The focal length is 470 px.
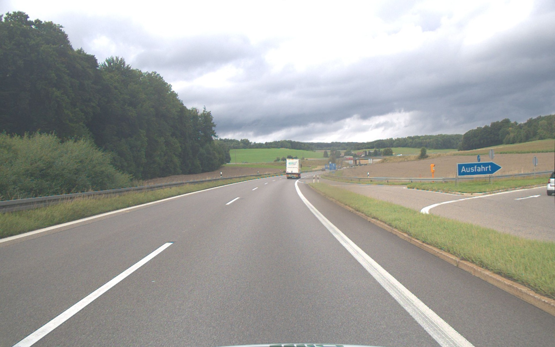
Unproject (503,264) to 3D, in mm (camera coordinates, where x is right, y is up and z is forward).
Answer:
(3192, -1281, 6725)

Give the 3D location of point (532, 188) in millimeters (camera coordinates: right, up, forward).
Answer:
(17735, -1219, 33038)

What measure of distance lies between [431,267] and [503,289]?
61.5 inches

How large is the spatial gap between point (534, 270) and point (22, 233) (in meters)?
11.3

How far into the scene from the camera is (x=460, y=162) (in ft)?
115

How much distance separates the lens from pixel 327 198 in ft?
90.8

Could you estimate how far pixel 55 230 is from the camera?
12426 mm

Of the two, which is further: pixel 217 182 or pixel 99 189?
pixel 217 182

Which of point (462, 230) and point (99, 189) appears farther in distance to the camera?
point (99, 189)

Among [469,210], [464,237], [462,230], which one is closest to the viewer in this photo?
[464,237]

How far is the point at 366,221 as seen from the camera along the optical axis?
48.0 ft

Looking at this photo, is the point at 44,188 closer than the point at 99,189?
Yes

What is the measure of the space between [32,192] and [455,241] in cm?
1399

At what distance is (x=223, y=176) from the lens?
54.3 m

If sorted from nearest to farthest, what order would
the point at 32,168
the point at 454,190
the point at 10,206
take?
1. the point at 10,206
2. the point at 32,168
3. the point at 454,190

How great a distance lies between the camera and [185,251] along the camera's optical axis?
9.05 m

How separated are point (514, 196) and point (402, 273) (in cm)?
2360

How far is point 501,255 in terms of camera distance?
23.5 ft

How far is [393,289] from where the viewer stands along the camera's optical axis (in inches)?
244

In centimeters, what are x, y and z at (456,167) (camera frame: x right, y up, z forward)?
(1317, 23, 3520)

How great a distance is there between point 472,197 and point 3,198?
23.6 meters

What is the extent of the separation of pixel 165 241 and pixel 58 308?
5002mm

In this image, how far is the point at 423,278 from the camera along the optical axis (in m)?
6.81
